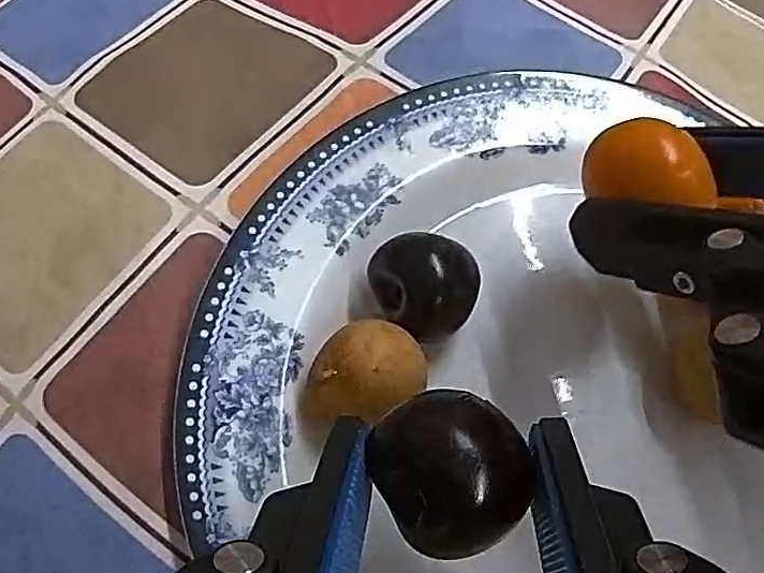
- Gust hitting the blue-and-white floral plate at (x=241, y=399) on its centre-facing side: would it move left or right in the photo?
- left
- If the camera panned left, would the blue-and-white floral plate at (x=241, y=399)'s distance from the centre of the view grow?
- no
